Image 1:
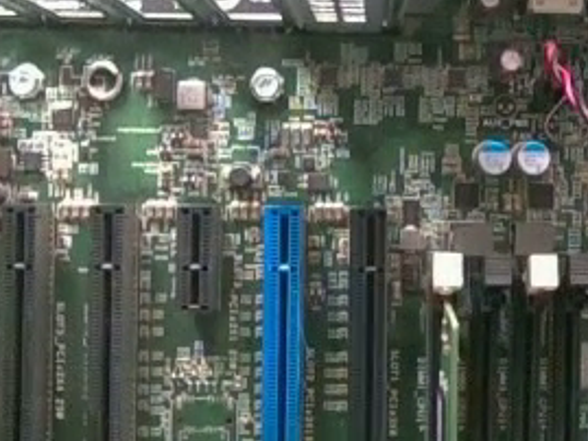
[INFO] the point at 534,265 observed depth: 0.193 metres.
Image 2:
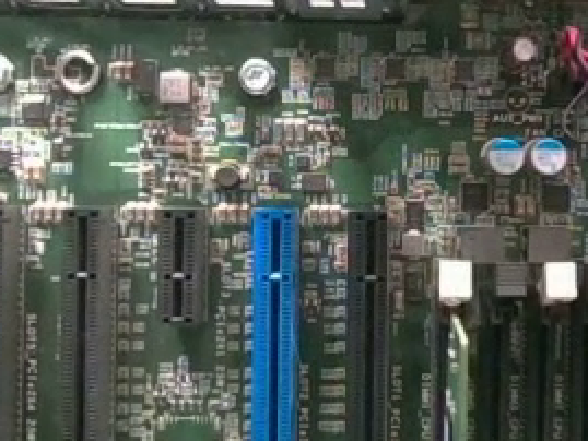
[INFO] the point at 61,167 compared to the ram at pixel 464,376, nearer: The ram at pixel 464,376.
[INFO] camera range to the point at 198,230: 0.194 metres.
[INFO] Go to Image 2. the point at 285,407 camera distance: 0.192 metres.
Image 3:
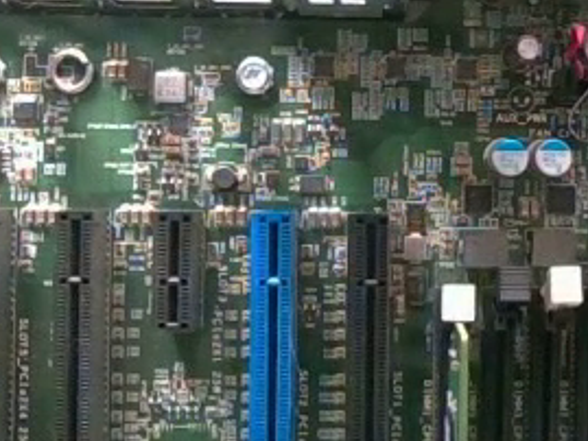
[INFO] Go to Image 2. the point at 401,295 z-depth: 0.196 metres.
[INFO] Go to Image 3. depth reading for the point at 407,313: 0.192 metres.
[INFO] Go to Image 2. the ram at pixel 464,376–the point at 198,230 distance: 0.067 metres.
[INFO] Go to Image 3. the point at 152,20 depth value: 0.194 metres.
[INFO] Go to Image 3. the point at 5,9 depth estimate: 0.196 metres.
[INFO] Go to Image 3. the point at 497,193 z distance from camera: 0.189 metres.
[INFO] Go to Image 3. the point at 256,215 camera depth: 0.185 metres.
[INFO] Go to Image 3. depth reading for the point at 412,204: 0.191 metres.
